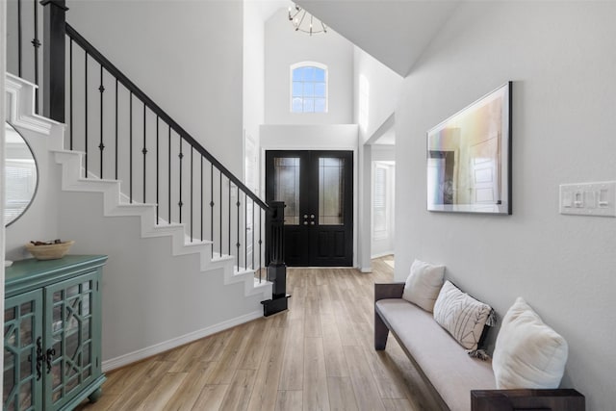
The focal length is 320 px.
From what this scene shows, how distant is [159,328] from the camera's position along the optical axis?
271 centimetres

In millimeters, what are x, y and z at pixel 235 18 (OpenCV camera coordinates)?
(-1077, -2768, 4672)

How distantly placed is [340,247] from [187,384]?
4314mm

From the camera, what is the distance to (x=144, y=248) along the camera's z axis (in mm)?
2615

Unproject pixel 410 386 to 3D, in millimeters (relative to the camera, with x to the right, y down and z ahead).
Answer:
(717, 1265, 2203)

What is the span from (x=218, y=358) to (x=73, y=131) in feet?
9.21

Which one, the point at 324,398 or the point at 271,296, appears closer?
the point at 324,398

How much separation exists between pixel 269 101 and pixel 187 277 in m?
5.25

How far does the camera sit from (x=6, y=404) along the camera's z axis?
1452mm

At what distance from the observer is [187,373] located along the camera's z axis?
2.37m

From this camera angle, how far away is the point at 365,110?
5.65 meters

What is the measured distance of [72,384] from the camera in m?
1.85

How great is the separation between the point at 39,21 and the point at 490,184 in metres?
4.24

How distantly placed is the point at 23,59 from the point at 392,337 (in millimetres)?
4428

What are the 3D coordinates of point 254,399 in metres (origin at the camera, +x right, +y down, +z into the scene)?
(-0.35, 1.27, 2.06)

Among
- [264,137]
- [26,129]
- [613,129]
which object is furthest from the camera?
[264,137]

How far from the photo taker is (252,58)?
5.69m

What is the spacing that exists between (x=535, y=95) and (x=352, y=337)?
96.1 inches

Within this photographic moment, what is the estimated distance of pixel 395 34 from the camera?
254cm

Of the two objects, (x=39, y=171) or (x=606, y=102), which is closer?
(x=606, y=102)

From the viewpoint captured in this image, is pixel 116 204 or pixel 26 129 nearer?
pixel 26 129

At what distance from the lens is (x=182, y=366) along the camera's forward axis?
2.48 m

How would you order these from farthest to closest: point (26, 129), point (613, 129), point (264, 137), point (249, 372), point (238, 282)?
point (264, 137) > point (238, 282) > point (249, 372) > point (26, 129) > point (613, 129)
